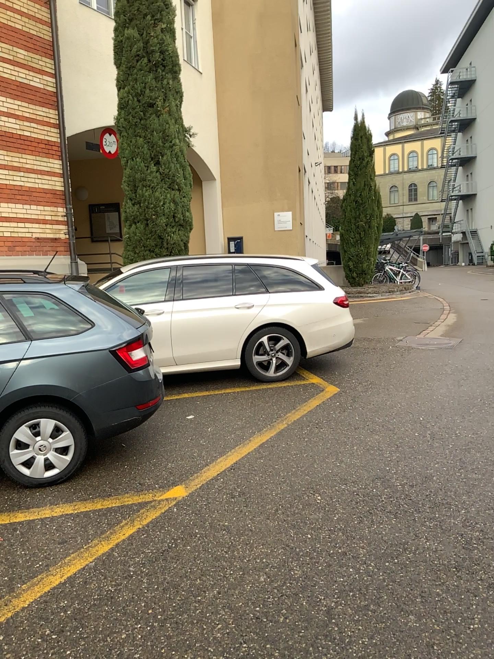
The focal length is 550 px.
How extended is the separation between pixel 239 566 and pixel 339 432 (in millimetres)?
1981

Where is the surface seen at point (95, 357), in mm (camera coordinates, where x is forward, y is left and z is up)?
(3838, 1056, -249)

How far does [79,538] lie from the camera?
311 cm

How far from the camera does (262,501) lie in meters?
3.45

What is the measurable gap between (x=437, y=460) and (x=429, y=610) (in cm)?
166

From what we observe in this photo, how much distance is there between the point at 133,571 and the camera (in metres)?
2.78

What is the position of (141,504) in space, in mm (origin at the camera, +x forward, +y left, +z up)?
(3479, 663, -1158)

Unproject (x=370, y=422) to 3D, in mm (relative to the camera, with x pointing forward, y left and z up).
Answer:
(4727, -1076, -862)

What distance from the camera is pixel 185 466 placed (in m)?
4.05

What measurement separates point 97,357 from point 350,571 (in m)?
2.16

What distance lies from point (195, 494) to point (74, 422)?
0.98m

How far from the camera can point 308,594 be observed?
2.54m

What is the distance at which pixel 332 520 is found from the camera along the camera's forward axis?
319 cm

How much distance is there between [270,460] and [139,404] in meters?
1.07

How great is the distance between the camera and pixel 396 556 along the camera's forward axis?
281cm

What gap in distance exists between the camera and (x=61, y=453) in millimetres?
3801

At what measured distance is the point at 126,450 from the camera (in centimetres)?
441
